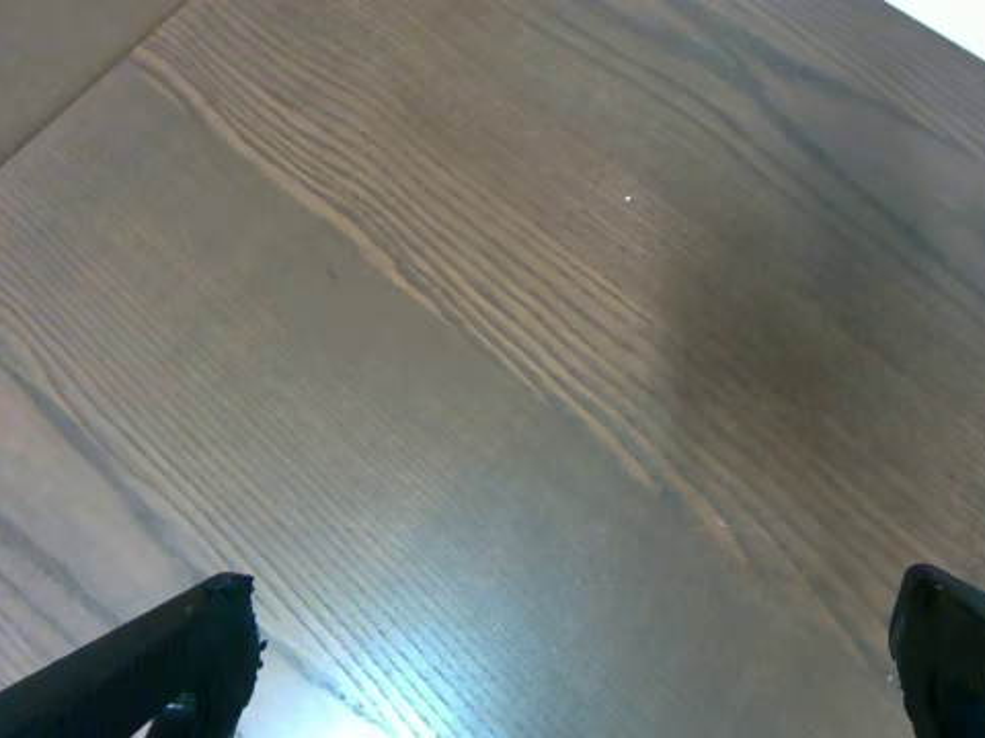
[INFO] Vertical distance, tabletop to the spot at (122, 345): 0.0 in
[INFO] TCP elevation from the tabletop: 10.6 in
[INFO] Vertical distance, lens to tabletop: 14.6 in
